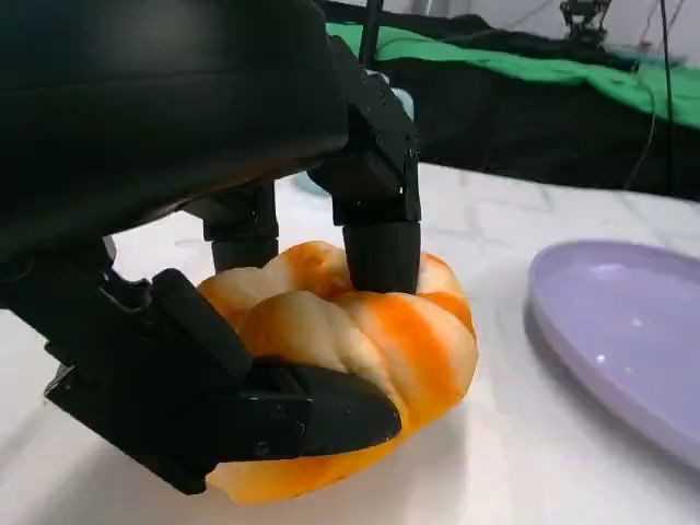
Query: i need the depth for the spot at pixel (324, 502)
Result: 5.8 in
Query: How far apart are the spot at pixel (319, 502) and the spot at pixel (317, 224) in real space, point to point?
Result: 8.5 in
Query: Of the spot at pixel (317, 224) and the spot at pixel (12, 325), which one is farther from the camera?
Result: The spot at pixel (317, 224)
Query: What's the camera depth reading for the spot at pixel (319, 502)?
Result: 5.8 in
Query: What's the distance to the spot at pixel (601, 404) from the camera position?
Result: 8.1 in
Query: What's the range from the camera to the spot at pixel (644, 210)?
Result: 18.1 in
